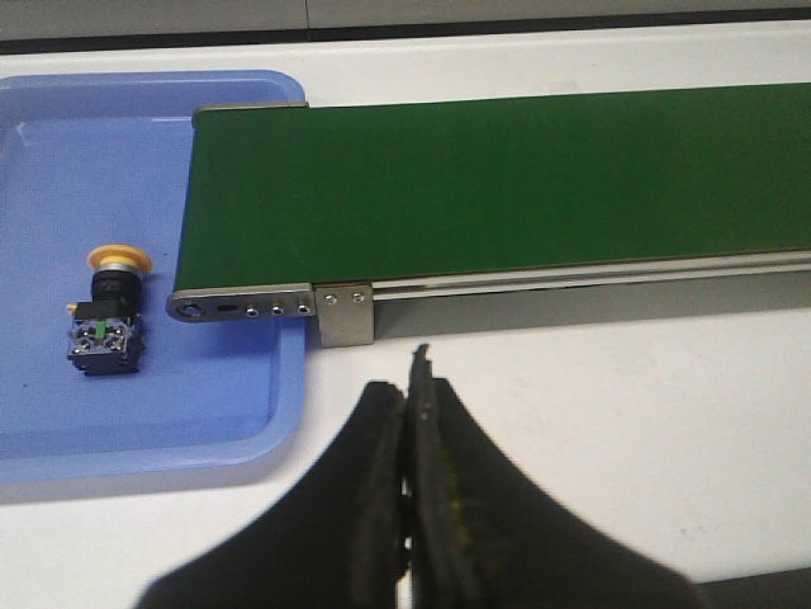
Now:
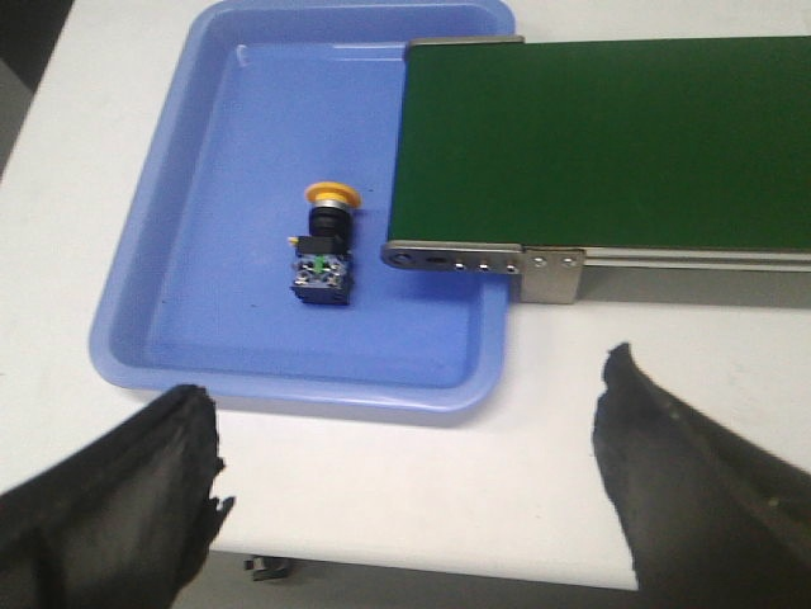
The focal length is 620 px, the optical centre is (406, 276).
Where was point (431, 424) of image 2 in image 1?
[232, 484]
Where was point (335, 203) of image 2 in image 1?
[121, 266]
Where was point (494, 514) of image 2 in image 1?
hidden
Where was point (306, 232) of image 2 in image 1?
[88, 299]
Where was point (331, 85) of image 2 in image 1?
[121, 157]
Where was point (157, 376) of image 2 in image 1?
out of view
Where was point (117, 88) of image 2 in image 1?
out of view
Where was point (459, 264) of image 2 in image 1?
[250, 309]
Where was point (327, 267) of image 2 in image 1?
[111, 331]
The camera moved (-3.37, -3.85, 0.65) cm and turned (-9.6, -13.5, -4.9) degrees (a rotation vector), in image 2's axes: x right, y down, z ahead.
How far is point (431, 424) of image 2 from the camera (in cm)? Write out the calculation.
Same point in image 1: (232, 484)
Lens distortion: small
Corrected for the turn = (232, 484) rotated by (9.6, 13.5, 4.9) degrees = (375, 359)
Disparity in y = 359 - 424 = -65 px
Pixels from centre = 359 - 276 = 83 px
Depth = (focal length * move down - pixels from centre * move ahead) / disparity = (620 * (-3.85) - 83 * 0.65) / (-65) = (-2387 - 53.95) / (-65) = -2440.95 / (-65) = 37.6 cm
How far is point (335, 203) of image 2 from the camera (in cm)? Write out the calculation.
Same point in image 1: (121, 266)
Lens distortion: small
Corrected for the turn = (121, 266) rotated by (9.6, 13.5, 4.9) degrees = (286, 148)
Disparity in y = 148 - 203 = -55 px
Pixels from centre = 148 - 276 = -128 px
Depth = (focal length * move down - pixels from centre * move ahead) / disparity = (620 * (-3.85) - (-128) * 0.65) / (-55) = (-2387 - (-83.2)) / (-55) = -2303.8 / (-55) = 41.9 cm
